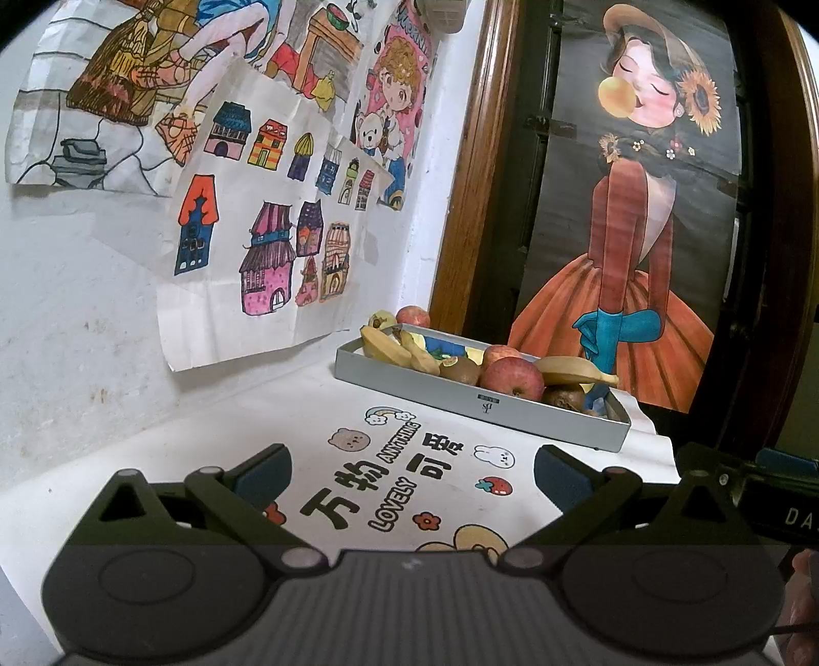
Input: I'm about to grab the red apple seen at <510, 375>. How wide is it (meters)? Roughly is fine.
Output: 0.04 meters.
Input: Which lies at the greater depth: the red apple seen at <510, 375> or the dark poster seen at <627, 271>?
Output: The dark poster.
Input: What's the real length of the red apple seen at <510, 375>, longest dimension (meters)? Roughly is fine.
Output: 0.07 meters.
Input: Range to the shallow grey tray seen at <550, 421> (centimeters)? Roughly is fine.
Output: 38 centimeters.
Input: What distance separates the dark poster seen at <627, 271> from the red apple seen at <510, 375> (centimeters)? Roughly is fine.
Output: 68 centimeters.
